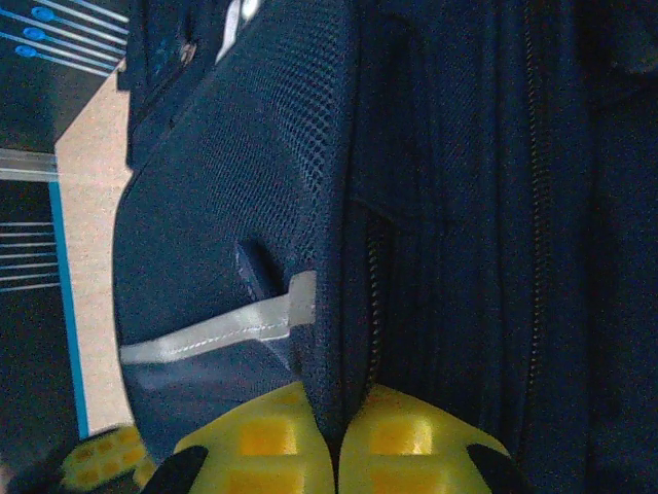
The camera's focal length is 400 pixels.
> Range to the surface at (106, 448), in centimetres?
Maybe 24.8 centimetres.
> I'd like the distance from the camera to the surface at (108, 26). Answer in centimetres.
Roughly 41.9 centimetres.
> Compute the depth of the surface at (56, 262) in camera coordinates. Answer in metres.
Depth: 0.714 metres.
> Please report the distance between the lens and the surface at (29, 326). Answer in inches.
Its depth is about 26.5 inches.
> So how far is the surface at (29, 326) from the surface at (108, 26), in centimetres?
Around 52.2 centimetres.
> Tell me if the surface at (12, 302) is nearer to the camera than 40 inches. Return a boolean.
true
